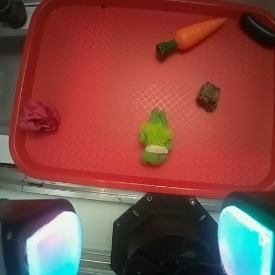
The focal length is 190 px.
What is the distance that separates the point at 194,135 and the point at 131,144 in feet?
0.31

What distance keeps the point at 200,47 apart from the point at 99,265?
368 mm

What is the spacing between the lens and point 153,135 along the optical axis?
0.869 ft

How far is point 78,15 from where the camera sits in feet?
1.01

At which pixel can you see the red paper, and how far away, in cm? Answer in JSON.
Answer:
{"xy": [38, 114], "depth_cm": 26.2}

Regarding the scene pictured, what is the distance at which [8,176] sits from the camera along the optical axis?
292 mm

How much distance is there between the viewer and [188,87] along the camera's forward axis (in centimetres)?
28.5

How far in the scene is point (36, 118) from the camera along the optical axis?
0.26m

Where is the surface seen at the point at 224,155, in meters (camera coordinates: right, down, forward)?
(0.129, 0.027, 0.274)

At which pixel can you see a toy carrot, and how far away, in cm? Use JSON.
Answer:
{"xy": [193, 34], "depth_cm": 27.4}

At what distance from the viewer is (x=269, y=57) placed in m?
0.28

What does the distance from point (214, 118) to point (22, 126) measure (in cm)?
28.0

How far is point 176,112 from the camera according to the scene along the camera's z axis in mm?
283

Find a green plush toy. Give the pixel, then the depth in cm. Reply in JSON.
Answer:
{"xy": [156, 138], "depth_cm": 26.4}

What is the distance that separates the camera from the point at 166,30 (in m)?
0.29

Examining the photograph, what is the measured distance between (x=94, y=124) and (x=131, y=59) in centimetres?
11.7

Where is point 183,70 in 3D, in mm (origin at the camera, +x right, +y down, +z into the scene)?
(71, -104, 288)
